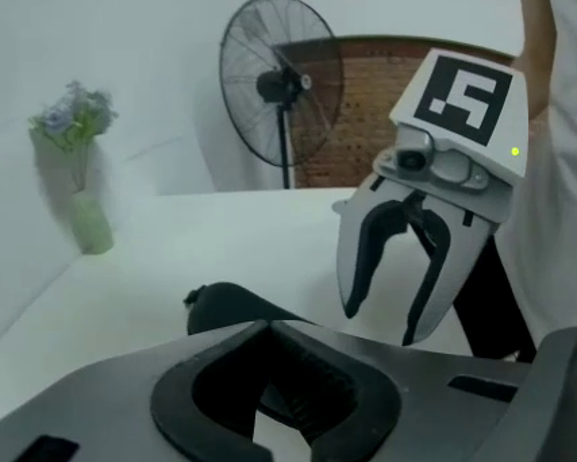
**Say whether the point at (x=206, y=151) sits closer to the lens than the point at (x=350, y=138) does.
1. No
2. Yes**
2.

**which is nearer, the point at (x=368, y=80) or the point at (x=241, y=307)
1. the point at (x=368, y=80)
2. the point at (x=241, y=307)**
2.

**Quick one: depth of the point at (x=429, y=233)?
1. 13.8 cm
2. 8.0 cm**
1.

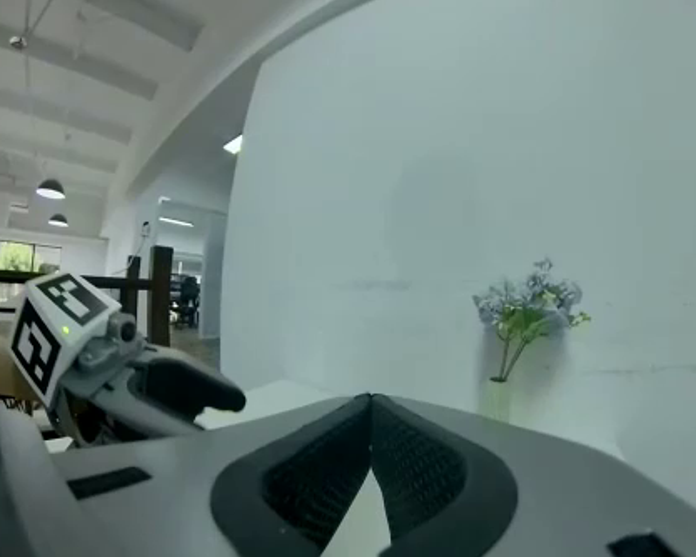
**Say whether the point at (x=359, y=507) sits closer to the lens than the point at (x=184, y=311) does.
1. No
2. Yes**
2.

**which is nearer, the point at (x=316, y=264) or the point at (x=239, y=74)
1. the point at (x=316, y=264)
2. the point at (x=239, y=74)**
1.

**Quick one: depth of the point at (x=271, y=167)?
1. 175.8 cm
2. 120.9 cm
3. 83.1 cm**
3.

